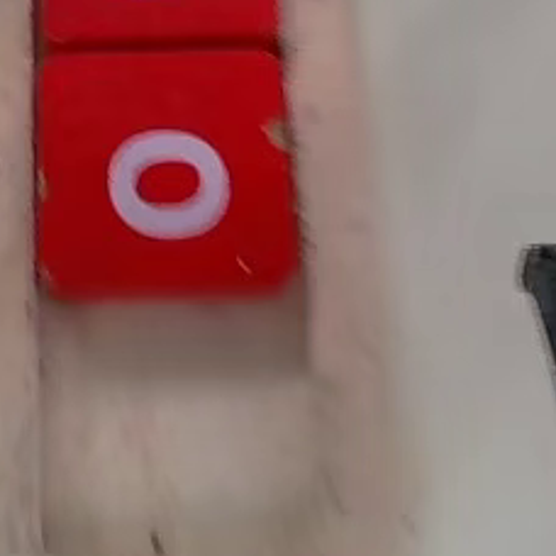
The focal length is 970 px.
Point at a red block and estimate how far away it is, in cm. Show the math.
Pixel: (167, 179)
Endpoints: (41, 177), (292, 172)
Size in pixels = sqrt((292 - 41)^2 + (177 - 172)^2) = 251 px
Real size ≈ 3.0 cm
Distance from the camera = focal length * real size / size in pixels = 970 * 3.0 / 251 = 11.6 cm
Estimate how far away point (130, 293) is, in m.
0.113
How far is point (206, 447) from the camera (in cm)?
11.5
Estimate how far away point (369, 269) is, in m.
0.122
